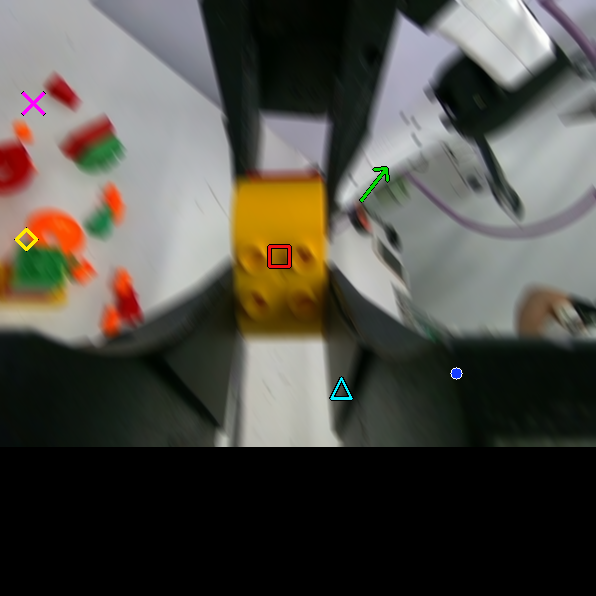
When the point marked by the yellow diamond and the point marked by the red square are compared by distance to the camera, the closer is the point marked by the red square.
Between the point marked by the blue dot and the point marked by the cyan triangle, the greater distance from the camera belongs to the point marked by the cyan triangle.
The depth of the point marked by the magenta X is 41.1 cm.
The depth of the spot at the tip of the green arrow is 48.1 cm.
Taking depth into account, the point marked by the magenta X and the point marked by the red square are 43.8 cm apart.
